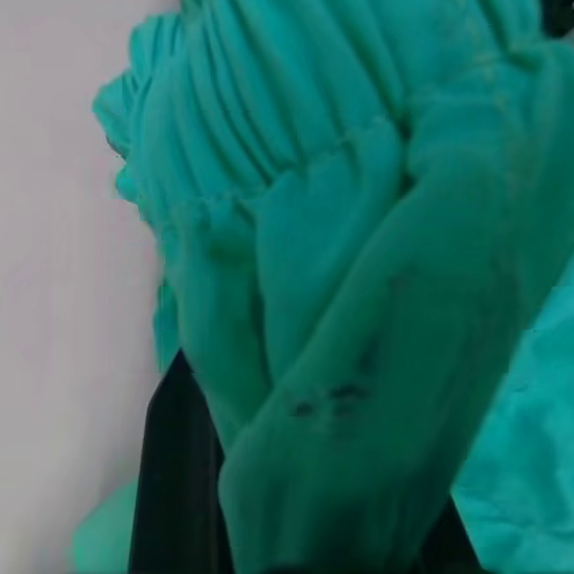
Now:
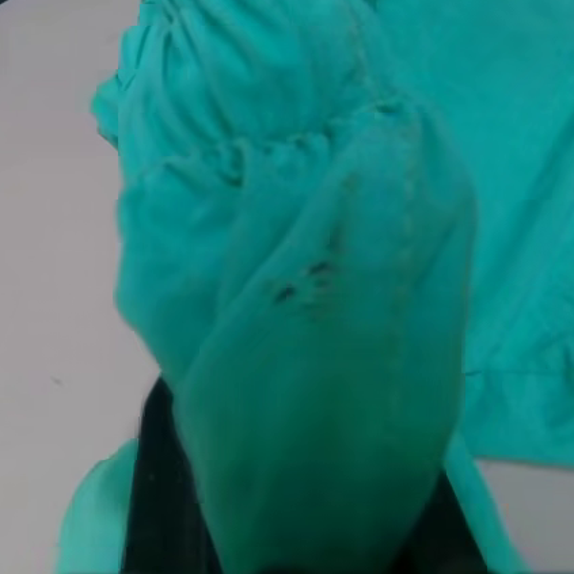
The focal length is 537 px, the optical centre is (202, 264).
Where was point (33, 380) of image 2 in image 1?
out of view
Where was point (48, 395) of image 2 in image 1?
out of view
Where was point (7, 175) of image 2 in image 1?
out of view
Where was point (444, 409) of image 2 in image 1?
on the gripper
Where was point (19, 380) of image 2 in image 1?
out of view
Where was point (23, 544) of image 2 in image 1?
out of view
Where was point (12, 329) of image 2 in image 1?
out of view
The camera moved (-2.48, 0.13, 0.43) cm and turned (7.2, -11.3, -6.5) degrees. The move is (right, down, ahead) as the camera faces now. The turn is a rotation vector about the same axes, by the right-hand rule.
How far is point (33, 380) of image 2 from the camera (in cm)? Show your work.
Same point in image 1: out of view, so can't triangulate
Estimated depth ≈ 26.5 cm
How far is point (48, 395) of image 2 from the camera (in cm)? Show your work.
Same point in image 1: out of view, so can't triangulate
Estimated depth ≈ 25.8 cm
